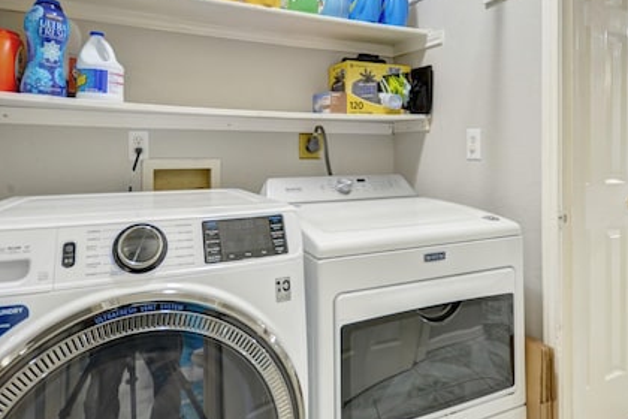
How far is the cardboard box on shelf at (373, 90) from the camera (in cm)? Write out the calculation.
Endpoints: (328, 86), (410, 88)
True size ≈ 34.5 cm
Size in the image = √((410 - 328)² + (88 - 86)²) = 82 px
Focal length ≈ 420 px
Depth = focal length · true size / size in the image = 420 · 34.5 / 82 = 176.7 cm
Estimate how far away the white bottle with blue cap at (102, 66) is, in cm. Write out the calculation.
Endpoints: (99, 31), (99, 99)
True size ≈ 21.2 cm
Size in the image = 99 - 31 = 68 px
Depth = focal length · true size / size in the image = 420 · 21.2 / 68 = 130.9 cm
